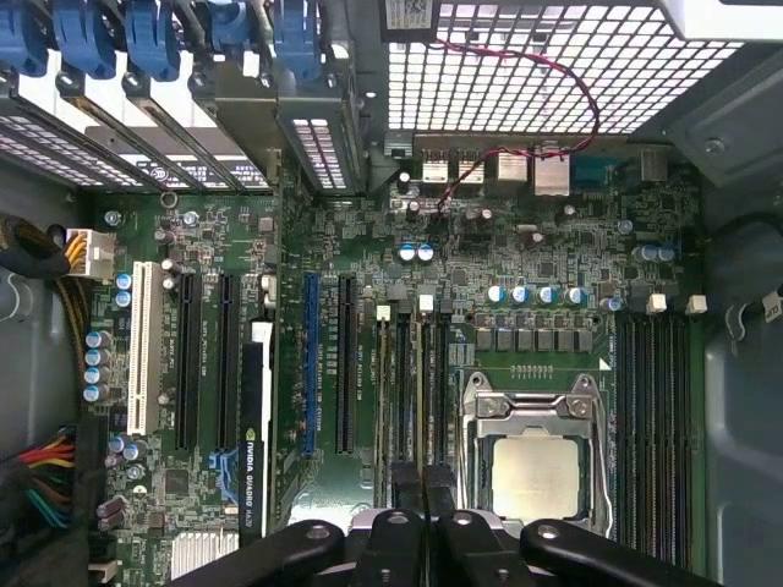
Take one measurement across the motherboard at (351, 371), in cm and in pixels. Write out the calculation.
Actual size ≈ 31.1 cm
Edges: (95, 378), (699, 362)
Size in the image = sqrt((699 - 95)^2 + (378 - 362)^2) = 604 px
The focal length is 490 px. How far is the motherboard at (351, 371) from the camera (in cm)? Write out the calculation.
Depth = focal length * actual size / size in the image = 490 * 31.1 / 604 = 25.2 cm
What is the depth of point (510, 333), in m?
0.25
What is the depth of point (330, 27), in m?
0.14
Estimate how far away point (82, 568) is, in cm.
21.8
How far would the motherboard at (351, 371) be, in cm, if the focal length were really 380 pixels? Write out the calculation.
Depth = focal length * actual size / size in the image = 380 * 31.1 / 604 = 19.6 cm
